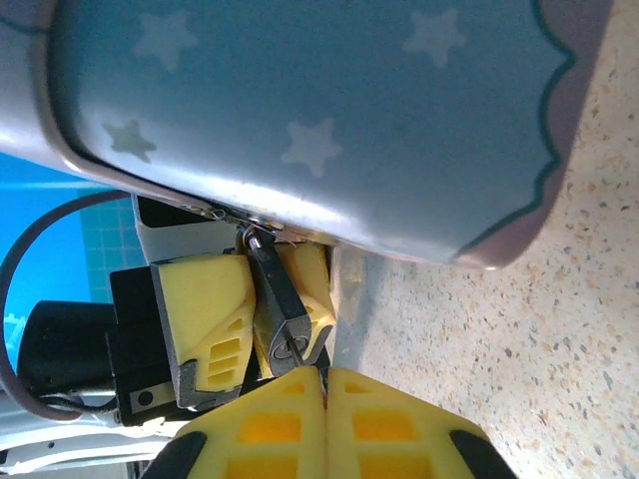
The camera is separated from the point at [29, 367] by 0.21 meters.
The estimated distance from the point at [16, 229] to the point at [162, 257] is 0.66 meters.
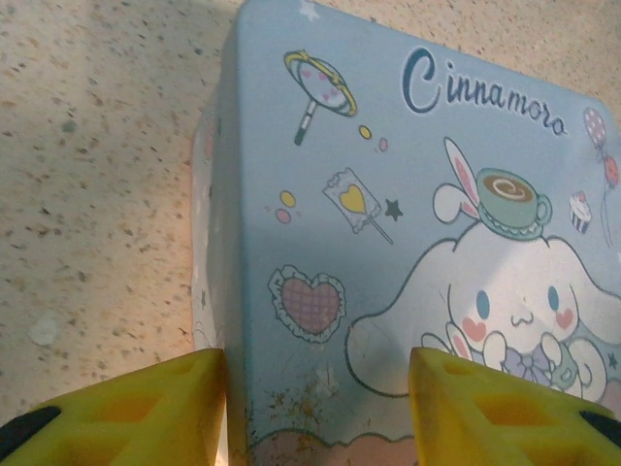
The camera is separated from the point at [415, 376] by 0.09 meters.
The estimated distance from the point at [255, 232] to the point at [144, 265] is 0.07 meters.
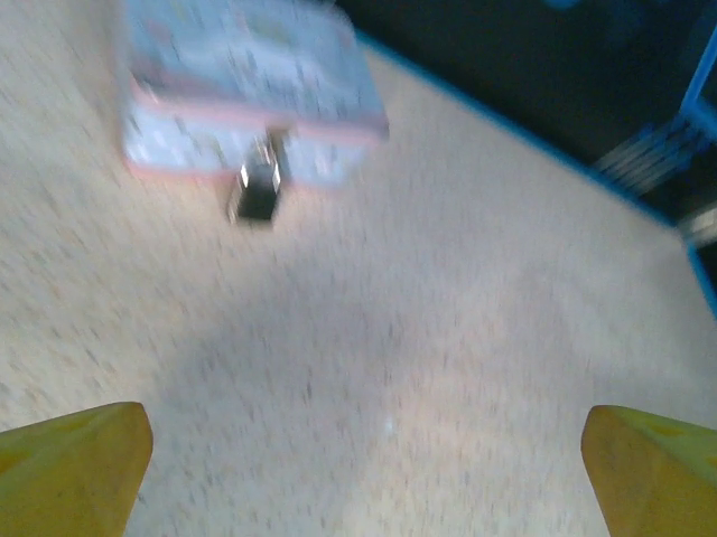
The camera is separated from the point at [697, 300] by 0.70 meters.
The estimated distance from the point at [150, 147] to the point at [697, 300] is 0.82 meters.
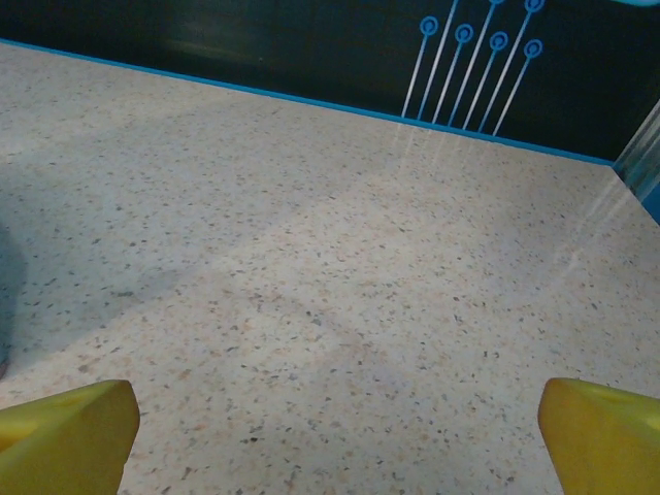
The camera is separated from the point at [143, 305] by 0.21 meters.
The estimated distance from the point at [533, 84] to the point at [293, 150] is 0.28 meters.
